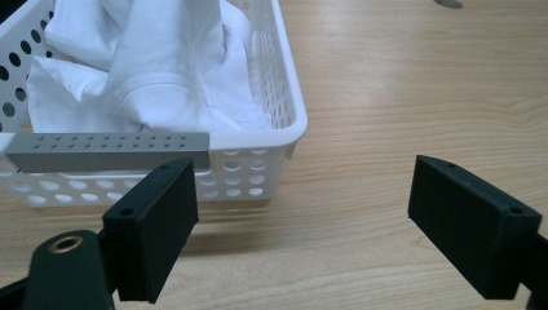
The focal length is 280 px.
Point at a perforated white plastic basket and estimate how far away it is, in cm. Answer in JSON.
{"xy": [241, 159], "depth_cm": 14.6}
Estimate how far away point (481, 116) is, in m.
0.28
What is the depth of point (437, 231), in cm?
8.5
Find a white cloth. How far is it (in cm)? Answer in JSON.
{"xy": [158, 80], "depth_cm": 14.0}
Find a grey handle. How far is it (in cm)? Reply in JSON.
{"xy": [43, 153], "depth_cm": 11.0}
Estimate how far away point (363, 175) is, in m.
0.21
